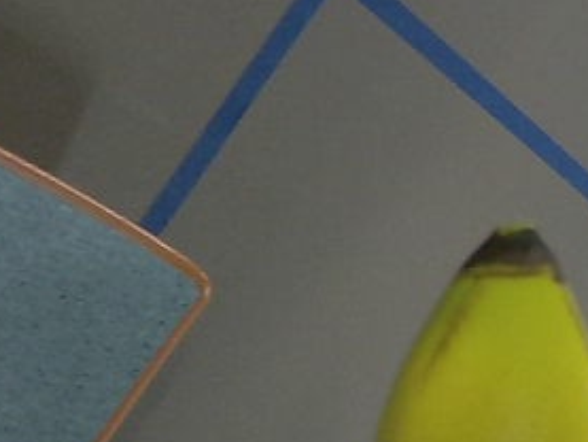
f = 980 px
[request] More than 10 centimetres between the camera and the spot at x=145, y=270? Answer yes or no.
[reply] Yes.
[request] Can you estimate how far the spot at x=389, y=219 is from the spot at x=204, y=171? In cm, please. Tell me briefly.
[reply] Looks like 9.0 centimetres.
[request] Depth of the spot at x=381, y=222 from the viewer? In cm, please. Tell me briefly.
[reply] 41.2 centimetres from the camera.
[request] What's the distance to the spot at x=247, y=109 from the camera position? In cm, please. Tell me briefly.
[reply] Roughly 36.0 centimetres from the viewpoint.
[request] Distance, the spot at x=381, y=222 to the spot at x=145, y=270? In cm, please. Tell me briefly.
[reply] About 14.0 centimetres, straight-line.
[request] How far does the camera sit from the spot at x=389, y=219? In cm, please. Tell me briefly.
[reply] The camera is 41.3 centimetres from the spot at x=389, y=219.
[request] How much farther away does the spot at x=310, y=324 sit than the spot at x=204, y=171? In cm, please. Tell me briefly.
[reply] I'd say 5.6 centimetres.
